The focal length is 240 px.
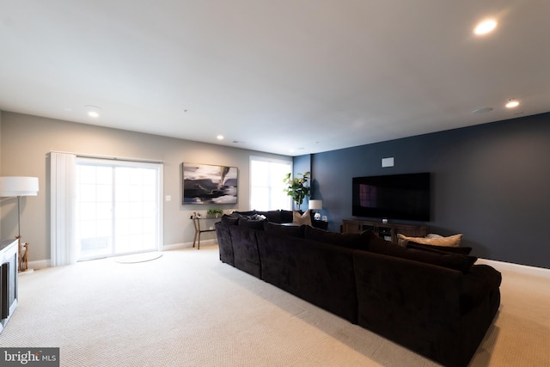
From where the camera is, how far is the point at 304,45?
2223 millimetres

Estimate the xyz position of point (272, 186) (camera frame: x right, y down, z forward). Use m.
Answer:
(-0.07, 0.11, 7.90)

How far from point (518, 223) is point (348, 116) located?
11.5 ft

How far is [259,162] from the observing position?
7594mm

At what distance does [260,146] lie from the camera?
6.81 meters

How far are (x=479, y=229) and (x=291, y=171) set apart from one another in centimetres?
522

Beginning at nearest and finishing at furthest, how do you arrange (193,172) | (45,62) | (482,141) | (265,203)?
(45,62) < (482,141) < (193,172) < (265,203)

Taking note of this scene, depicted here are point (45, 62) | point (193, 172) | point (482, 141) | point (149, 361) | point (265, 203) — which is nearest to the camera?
point (149, 361)

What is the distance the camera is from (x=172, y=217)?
5773 mm

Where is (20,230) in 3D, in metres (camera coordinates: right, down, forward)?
(-4.36, 0.81, 4.14)

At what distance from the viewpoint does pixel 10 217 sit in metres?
4.06

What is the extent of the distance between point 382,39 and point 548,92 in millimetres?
2815

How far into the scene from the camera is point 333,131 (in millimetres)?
5141

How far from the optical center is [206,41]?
7.11 feet

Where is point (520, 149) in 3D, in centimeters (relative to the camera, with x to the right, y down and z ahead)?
(428, -60, 422)

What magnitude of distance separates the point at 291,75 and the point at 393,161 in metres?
4.18

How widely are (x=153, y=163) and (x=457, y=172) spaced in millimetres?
6546

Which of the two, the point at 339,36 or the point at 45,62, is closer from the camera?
the point at 339,36

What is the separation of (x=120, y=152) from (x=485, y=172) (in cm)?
729

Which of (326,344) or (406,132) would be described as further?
(406,132)

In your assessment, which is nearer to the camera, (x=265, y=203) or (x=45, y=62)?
(x=45, y=62)

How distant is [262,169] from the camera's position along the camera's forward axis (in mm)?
7680

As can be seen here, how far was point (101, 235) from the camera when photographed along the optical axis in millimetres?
4988
